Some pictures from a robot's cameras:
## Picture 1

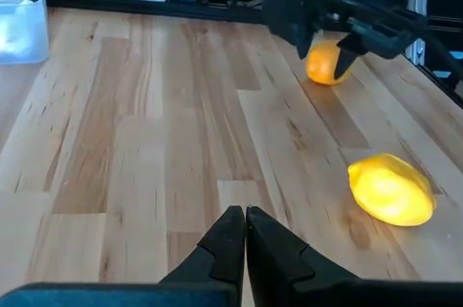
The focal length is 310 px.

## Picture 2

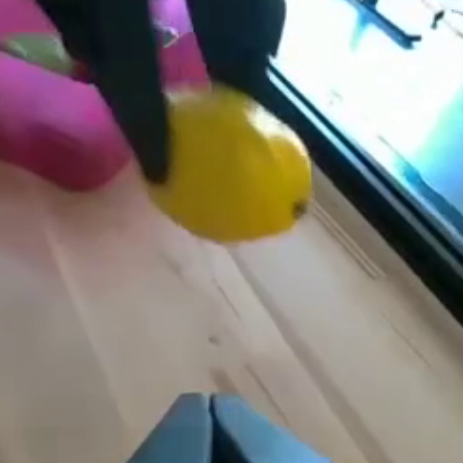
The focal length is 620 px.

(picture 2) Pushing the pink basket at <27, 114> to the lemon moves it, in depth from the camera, closer
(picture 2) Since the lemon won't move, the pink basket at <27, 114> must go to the right in the image to meet it.
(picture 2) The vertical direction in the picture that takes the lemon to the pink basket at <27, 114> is up.
